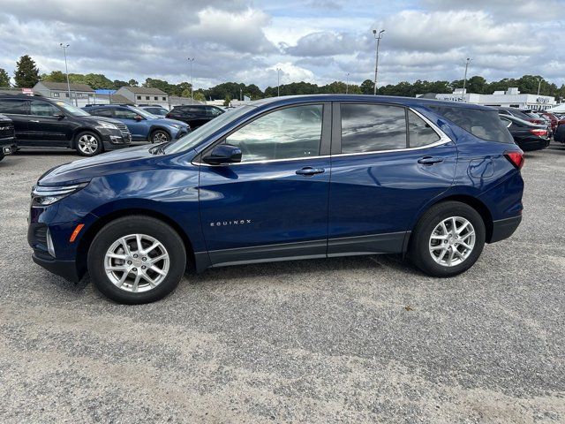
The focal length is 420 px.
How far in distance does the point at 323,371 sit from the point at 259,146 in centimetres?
189

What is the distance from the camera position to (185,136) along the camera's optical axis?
4.11 metres

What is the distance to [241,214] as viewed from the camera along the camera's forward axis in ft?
11.3

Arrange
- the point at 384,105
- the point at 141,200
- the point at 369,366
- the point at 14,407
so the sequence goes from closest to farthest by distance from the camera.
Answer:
the point at 14,407 < the point at 369,366 < the point at 141,200 < the point at 384,105

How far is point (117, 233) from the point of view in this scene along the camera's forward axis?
3.29 metres

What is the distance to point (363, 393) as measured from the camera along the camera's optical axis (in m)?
2.48

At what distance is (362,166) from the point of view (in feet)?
12.1

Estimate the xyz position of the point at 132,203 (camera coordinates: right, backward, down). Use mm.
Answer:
(-1177, -3266, -66)

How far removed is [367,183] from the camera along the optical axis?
3.68 meters

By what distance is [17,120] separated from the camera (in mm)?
11484

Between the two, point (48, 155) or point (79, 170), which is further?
point (48, 155)

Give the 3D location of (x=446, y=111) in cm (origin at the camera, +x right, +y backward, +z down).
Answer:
(161, -407, -98)

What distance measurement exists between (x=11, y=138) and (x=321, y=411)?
1009 cm

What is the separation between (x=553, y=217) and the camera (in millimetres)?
6520

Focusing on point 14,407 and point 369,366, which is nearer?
point 14,407

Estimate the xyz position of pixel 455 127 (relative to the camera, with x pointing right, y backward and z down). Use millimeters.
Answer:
(1684, -4031, -819)

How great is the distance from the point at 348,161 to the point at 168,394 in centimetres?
232

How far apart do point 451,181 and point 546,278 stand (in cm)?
144

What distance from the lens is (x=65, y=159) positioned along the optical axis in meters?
11.7

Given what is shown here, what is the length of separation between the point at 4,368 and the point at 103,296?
1.02 meters

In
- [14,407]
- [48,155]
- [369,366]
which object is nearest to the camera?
[14,407]

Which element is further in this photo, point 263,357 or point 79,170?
point 79,170

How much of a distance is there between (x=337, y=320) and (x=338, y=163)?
1325 mm
